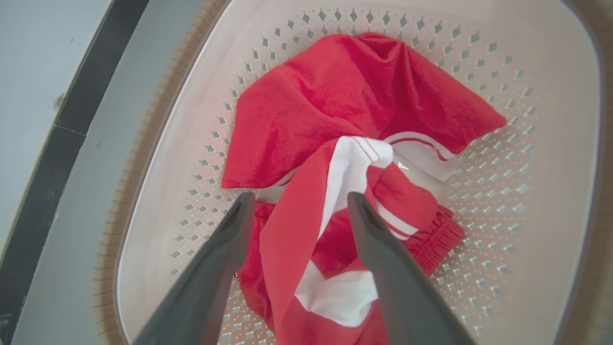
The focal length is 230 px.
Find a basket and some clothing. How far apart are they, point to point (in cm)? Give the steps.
Basket: at (550, 143), depth ≈ 11.9 cm
Clothing: at (335, 96), depth ≈ 17.1 cm
Gap in the image plane ≈ 11.6 cm
Depth gap = 17.1 − 11.9 = 5.2 cm
Straight-line distance = √(gap in the image plane² + depth gap²) = √(11.6² + 5.2²) = 12.7 cm
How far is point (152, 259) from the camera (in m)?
0.15
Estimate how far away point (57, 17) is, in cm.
27.7
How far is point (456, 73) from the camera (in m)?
0.17
